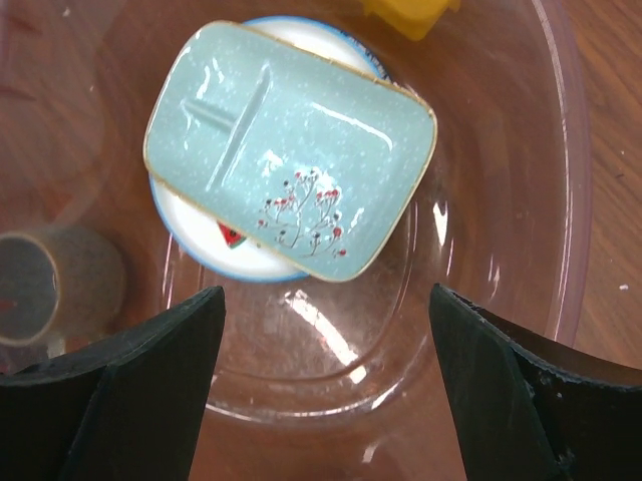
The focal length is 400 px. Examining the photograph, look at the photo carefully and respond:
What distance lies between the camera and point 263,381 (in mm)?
363

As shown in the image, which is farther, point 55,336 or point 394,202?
point 55,336

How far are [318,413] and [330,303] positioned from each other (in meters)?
0.100

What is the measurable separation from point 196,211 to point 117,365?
26.7 centimetres

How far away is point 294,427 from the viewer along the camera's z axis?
35.8 centimetres

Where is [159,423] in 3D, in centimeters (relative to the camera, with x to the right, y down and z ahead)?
(-4.0, 4.2, 9.3)

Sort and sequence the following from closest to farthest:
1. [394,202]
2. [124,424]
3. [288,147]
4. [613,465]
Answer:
1. [613,465]
2. [124,424]
3. [394,202]
4. [288,147]

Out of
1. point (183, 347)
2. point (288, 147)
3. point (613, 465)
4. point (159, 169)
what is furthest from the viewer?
point (159, 169)

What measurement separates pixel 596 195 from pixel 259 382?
32.8 centimetres

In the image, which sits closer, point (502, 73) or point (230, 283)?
point (502, 73)

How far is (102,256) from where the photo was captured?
353 mm

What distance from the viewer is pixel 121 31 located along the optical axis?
39.4cm

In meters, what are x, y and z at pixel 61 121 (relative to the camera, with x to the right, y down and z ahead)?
(-0.279, -0.131, 0.407)

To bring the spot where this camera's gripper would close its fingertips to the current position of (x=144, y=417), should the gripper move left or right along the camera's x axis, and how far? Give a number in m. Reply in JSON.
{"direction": "left", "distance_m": 0.039}

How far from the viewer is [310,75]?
0.279 metres

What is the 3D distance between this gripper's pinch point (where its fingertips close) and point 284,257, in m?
0.126

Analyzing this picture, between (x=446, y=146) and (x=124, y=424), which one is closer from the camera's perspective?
(x=124, y=424)

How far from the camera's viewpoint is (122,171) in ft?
1.290

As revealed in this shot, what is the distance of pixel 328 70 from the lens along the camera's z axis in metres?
0.270

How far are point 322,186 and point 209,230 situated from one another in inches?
4.24

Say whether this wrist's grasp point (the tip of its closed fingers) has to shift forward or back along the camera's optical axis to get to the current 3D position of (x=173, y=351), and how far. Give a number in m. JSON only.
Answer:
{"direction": "back", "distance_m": 0.048}

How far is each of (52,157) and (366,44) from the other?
1.117ft

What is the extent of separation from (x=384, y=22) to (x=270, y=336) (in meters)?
0.291

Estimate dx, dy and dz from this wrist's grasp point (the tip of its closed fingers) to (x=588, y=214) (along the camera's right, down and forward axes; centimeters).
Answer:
(11.4, -3.2, 2.0)

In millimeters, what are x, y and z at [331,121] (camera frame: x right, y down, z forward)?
(2, -89, 281)

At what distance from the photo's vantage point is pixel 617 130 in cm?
30.8

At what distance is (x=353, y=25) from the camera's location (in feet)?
1.129
